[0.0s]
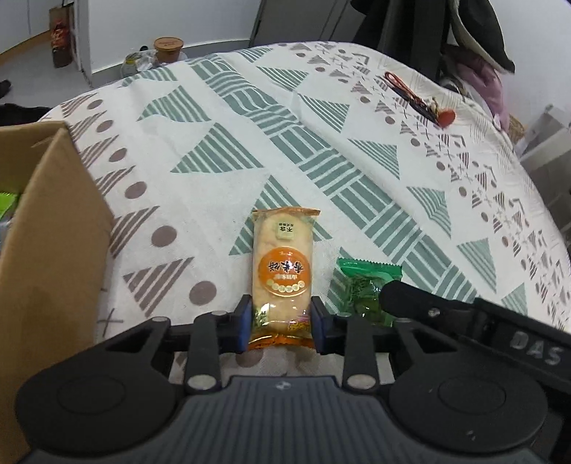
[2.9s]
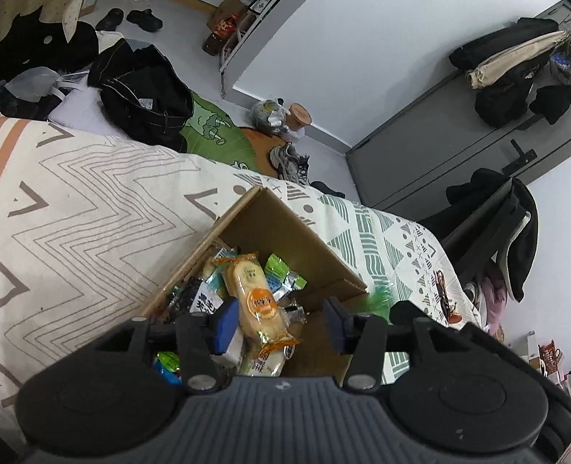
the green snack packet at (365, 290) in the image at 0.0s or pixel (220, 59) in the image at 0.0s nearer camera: The green snack packet at (365, 290) in the image at 0.0s
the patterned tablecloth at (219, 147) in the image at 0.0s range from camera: 225 millimeters
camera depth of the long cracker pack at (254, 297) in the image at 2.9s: 227 millimeters
